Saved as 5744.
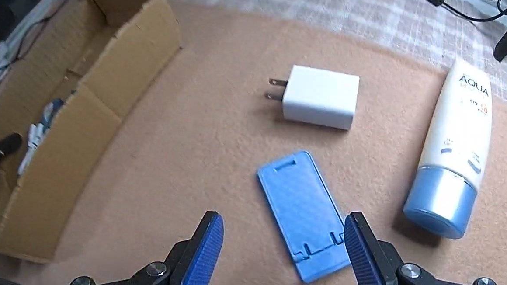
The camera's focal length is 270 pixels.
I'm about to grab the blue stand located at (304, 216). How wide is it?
Around 0.037 m across.
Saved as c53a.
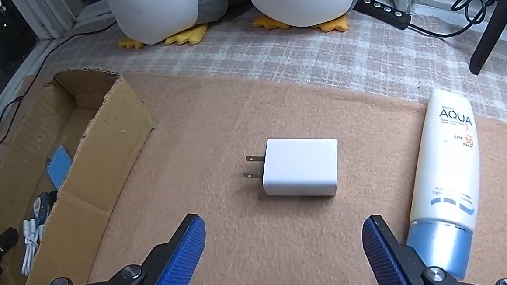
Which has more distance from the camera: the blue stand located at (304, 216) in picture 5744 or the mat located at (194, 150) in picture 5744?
That would be the mat.
